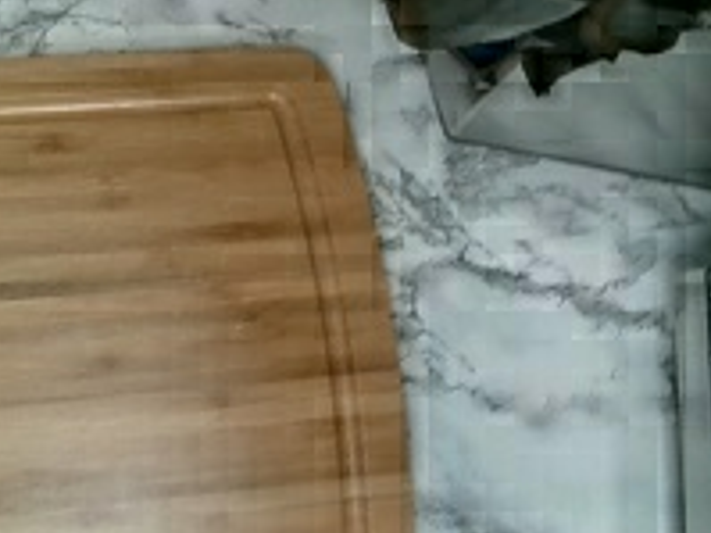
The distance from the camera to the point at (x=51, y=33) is 41.5cm.
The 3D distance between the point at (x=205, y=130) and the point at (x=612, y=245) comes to 16.4cm.
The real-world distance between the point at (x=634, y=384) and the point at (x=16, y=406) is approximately 23.0cm.
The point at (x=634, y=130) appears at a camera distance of 38.0cm.
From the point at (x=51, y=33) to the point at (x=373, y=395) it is 18.2cm.
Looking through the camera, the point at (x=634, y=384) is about 42.9cm away.
